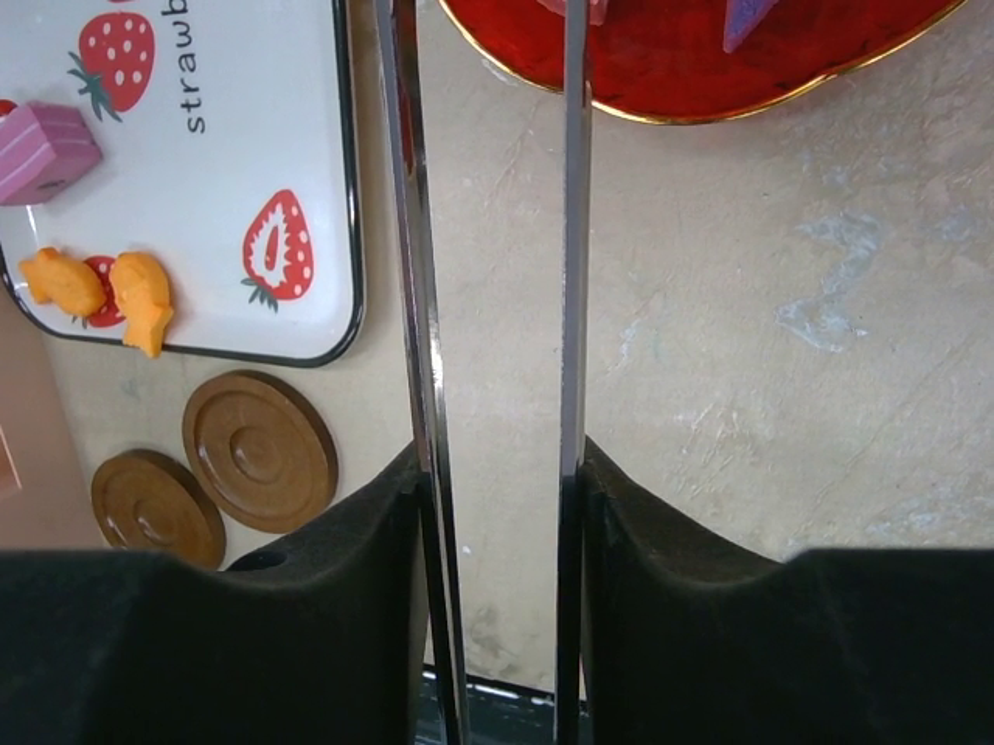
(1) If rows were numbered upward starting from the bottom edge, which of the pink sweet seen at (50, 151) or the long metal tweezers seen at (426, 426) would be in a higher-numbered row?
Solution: the pink sweet
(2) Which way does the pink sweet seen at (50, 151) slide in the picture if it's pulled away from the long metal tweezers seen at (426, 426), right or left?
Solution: left
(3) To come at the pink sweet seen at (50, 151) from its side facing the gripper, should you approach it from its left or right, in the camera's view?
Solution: right
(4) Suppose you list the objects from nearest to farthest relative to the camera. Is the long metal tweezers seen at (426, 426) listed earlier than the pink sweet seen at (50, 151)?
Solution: yes
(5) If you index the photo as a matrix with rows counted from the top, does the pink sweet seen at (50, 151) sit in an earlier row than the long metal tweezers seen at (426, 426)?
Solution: yes
